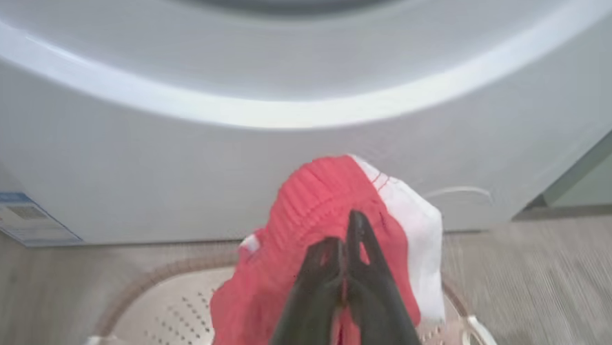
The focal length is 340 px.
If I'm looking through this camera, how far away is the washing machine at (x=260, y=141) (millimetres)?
Approx. 276 millimetres.
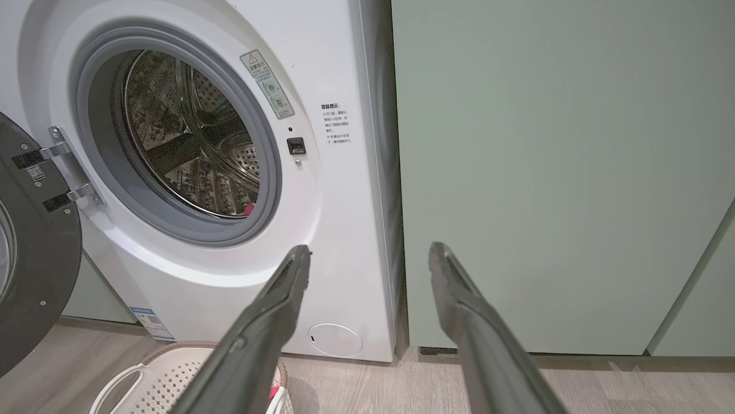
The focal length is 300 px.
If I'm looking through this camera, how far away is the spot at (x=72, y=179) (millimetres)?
Approx. 471 millimetres.
